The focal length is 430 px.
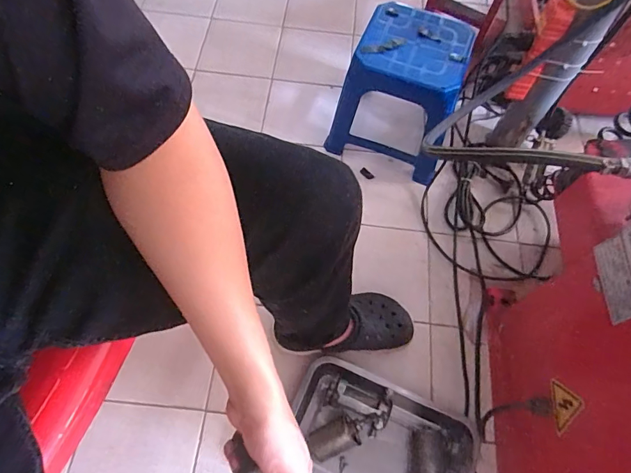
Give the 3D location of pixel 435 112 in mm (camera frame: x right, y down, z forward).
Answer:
(232, -242, 825)

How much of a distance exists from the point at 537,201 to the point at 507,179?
0.276 ft

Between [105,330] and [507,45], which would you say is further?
[507,45]

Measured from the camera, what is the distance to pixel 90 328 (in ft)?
1.247

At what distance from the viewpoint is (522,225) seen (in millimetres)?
984

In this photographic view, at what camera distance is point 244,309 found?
32.8 centimetres

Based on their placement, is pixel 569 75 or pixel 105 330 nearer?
pixel 105 330

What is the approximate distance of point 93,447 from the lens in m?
0.749

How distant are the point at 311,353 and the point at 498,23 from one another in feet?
3.670

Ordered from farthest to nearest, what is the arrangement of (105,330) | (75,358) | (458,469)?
1. (458,469)
2. (75,358)
3. (105,330)

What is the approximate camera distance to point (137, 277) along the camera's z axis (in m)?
0.380

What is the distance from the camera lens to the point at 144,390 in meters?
0.788

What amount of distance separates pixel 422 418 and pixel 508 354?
20.7 cm

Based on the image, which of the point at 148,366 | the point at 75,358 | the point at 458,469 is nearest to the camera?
the point at 75,358

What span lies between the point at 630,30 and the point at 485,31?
14.02 inches

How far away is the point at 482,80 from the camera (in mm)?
883

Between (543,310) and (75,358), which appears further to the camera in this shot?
(543,310)

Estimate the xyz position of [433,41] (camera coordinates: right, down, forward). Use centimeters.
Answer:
(24.1, -40.1, 86.7)

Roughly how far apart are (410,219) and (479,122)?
35.5 cm

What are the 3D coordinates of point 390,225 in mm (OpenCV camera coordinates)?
(169, -24, 961)

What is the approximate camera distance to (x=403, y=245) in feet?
3.094

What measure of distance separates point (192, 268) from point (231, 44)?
3.612 feet

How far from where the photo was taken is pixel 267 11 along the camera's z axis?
4.207ft
